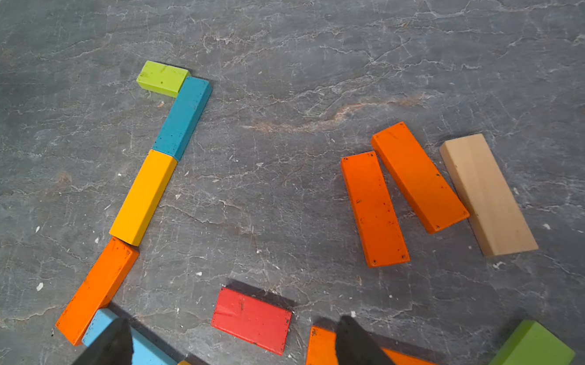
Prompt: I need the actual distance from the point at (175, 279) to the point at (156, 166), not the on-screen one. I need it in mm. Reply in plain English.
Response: 108 mm

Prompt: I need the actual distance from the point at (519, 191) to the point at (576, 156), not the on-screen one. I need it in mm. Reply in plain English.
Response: 53 mm

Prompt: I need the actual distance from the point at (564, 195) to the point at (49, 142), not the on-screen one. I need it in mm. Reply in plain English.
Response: 517 mm

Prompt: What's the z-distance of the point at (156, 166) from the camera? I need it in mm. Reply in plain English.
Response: I'd estimate 284 mm.

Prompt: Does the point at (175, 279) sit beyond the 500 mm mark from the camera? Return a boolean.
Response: False

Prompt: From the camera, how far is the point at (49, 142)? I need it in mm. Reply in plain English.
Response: It's 316 mm away.

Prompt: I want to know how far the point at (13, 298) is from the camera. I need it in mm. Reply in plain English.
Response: It's about 257 mm away.

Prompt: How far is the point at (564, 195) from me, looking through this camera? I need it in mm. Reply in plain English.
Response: The point at (564, 195) sits about 280 mm away.

